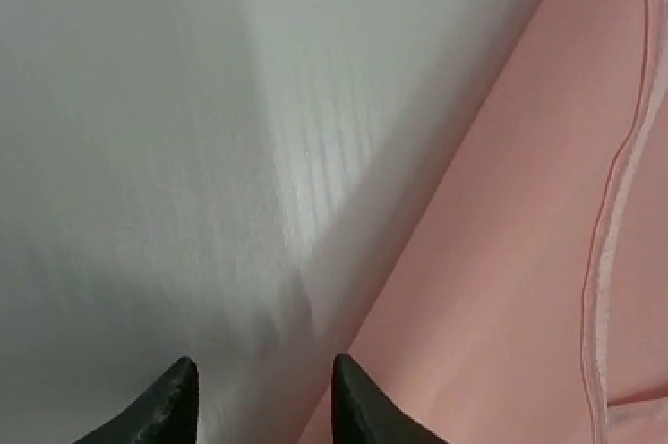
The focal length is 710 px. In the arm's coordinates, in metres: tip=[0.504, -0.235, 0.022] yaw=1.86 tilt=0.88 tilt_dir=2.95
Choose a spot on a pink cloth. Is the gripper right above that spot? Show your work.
Pink cloth: pixel (599, 314)
Where the gripper would land: (246, 361)
Offset right in the image ≈ 0.121 m
Offset up in the image ≈ -0.001 m
Image right, in the arm's axes = (cos(yaw), sin(yaw)) = (cos(1.86), sin(1.86)) = (-0.285, 0.958)
Image up, in the arm's axes = (-sin(yaw), cos(yaw)) = (-0.958, -0.285)
Move = offset right × image right + offset up × image up = 0.121 × (-0.285, 0.958) + (-0.001) × (-0.958, -0.285) = (-0.034, 0.116) m
Goal = tip + move = (0.504, -0.235) + (-0.034, 0.116) = (0.470, -0.119) m
Length of the move = √((-0.034)² + 0.116²) = 0.121 m
Lined up (within 0.02 m)? 0.121 ≥ 0.02, so no
